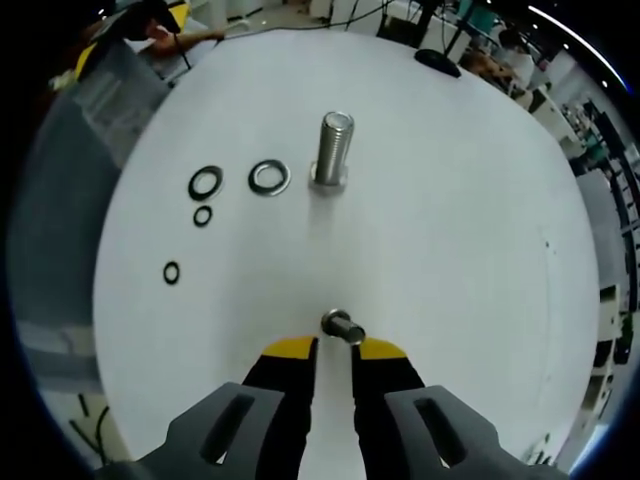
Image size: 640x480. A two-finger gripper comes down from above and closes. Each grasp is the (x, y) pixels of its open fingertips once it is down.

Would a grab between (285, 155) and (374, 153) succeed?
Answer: Yes

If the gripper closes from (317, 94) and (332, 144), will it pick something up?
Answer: No

